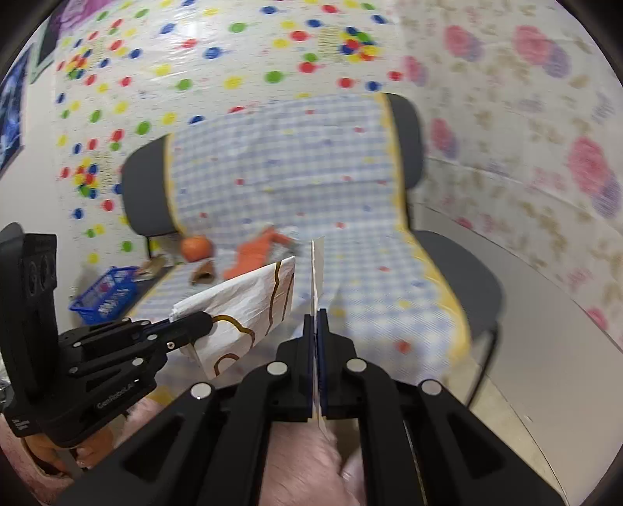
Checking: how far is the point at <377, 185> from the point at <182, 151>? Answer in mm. 497mm or so.
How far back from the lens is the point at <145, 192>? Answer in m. Estimated at 0.528m.
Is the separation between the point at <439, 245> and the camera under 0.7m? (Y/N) Y.
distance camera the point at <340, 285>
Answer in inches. 14.7in, roughly.
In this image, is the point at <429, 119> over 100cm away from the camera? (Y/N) N.
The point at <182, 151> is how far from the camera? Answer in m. Somewhere near 0.506m.
